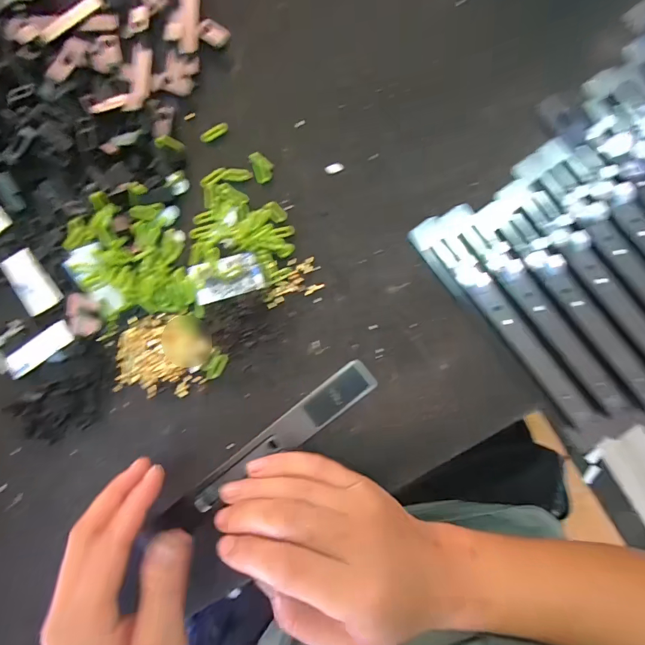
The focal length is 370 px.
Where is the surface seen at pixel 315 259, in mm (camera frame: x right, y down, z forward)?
(-6, -51, 297)

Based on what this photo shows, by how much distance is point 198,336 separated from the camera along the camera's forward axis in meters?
0.291

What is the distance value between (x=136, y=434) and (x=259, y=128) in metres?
0.271

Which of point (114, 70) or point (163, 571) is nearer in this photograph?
point (163, 571)

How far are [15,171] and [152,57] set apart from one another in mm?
146

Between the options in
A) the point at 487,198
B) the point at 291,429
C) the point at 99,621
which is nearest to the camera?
the point at 99,621

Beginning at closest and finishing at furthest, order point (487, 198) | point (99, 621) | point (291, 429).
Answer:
point (99, 621) → point (291, 429) → point (487, 198)

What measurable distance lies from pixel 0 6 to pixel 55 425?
0.354 meters

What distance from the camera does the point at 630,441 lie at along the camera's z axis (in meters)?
0.910

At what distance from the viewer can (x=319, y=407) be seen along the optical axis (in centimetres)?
26.0

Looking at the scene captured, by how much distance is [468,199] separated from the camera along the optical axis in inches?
11.59

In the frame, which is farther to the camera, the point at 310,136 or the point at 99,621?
the point at 310,136

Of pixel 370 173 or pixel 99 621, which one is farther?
pixel 370 173

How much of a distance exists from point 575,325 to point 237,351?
25.5 cm

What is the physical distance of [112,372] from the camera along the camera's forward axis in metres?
0.292

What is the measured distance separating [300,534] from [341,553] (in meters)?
0.024

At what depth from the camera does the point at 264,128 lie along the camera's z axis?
0.307m

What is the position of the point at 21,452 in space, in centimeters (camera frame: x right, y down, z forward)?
(-24.3, 10.4, 29.6)

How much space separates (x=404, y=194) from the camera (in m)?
0.296

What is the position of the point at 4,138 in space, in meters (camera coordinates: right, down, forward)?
(-0.253, -0.146, 0.292)

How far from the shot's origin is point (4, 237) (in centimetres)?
30.0

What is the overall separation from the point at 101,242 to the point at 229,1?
0.744ft

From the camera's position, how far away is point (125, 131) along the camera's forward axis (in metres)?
0.296
